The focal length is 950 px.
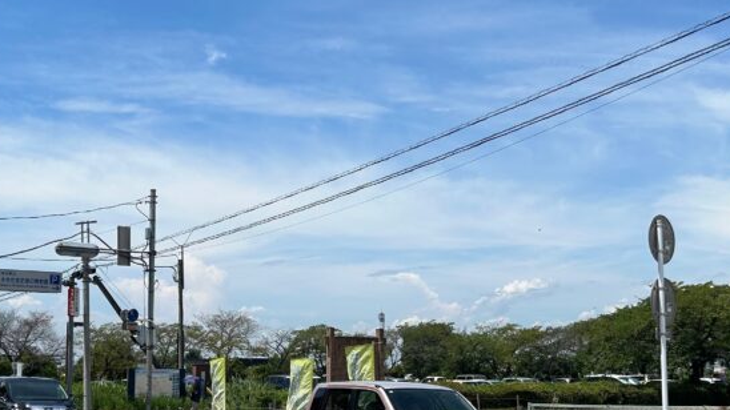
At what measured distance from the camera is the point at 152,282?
3254 centimetres

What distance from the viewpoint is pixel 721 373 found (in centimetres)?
7223

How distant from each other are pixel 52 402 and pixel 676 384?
39.7 m

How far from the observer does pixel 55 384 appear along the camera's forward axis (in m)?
26.4

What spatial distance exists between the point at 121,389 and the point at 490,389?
21.7m

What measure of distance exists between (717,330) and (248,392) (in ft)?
124

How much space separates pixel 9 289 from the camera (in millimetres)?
45524

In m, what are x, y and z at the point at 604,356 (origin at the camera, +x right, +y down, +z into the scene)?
(16.74, 10.59, 65.91)

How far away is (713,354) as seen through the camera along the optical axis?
200 ft

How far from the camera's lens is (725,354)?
61312mm

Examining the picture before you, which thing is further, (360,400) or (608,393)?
(608,393)

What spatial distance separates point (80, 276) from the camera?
38.9 metres

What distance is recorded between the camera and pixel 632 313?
215 ft

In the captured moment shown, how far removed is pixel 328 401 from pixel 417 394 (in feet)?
5.18

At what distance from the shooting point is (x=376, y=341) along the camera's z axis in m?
23.1

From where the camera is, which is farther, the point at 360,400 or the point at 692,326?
the point at 692,326

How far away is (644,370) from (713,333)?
871 cm

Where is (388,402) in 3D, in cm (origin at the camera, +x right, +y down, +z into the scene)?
(29, 247, 1172)

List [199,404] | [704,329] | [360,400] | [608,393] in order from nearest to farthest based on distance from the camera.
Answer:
[360,400] < [199,404] < [608,393] < [704,329]

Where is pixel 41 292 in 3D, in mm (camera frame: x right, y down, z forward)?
(-15850, 4287, 46327)

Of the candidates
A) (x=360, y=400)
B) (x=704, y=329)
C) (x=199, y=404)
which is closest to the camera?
(x=360, y=400)

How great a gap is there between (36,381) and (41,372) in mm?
50346

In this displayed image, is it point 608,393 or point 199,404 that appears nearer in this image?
point 199,404
